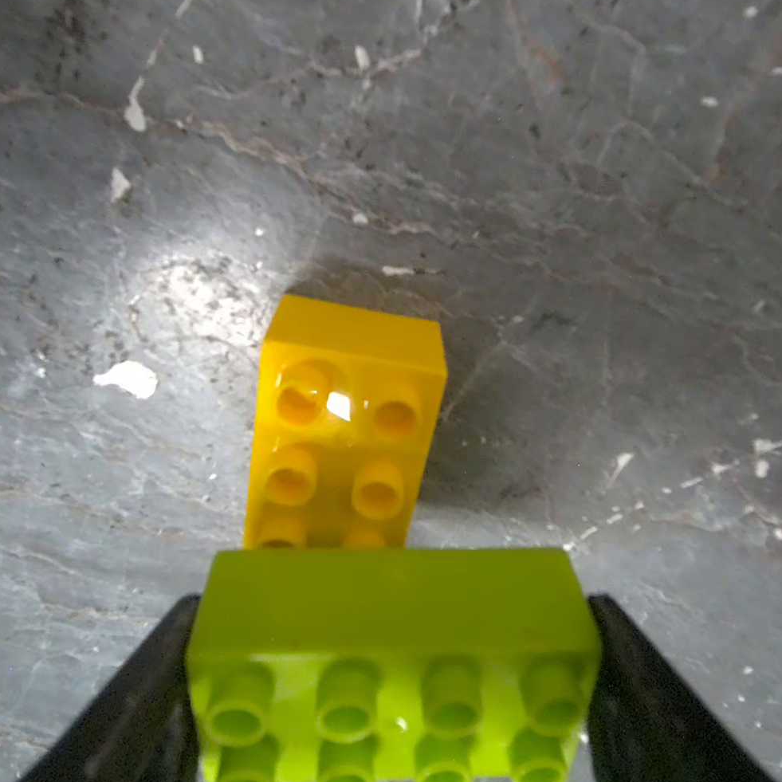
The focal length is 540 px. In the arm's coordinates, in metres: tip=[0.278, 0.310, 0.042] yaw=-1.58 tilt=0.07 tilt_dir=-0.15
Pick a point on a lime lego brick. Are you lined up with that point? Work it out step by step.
Lime lego brick: at (391, 663)
Where the gripper would land: (406, 621)
Error right in the image ≈ -0.002 m
Error up in the image ≈ 0.003 m
Image right, in the arm's axes = (cos(yaw), sin(yaw)) = (cos(-1.58), sin(-1.58)) = (-0.009, -1.000)
Image up, in the arm's axes = (-sin(yaw), cos(yaw)) = (1.000, -0.009)
Move = error right × image right + error up × image up = -0.002 × (-0.009, -1.000) + 0.003 × (1.000, -0.009) = (0.003, 0.002) m
New position = tip + move = (0.278, 0.310) + (0.003, 0.002) = (0.281, 0.312) m
Length of the move = √(0.003² + 0.002²) = 0.004 m
Lined up (within 0.02 m)? 0.004 < 0.02, so yes
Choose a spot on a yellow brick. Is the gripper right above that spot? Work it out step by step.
Yellow brick: at (352, 434)
Where the gripper would land: (406, 621)
Error right in the image ≈ -0.010 m
Error up in the image ≈ 0.027 m
Image right, in the arm's axes = (cos(yaw), sin(yaw)) = (cos(-1.58), sin(-1.58)) = (-0.009, -1.000)
Image up, in the arm's axes = (-sin(yaw), cos(yaw)) = (1.000, -0.009)
Move = error right × image right + error up × image up = -0.010 × (-0.009, -1.000) + 0.027 × (1.000, -0.009) = (0.027, 0.010) m
New position = tip + move = (0.278, 0.310) + (0.027, 0.010) = (0.305, 0.320) m
Length of the move = √(0.027² + 0.010²) = 0.029 m
Lined up (within 0.02 m)? 0.029 ≥ 0.02, so no
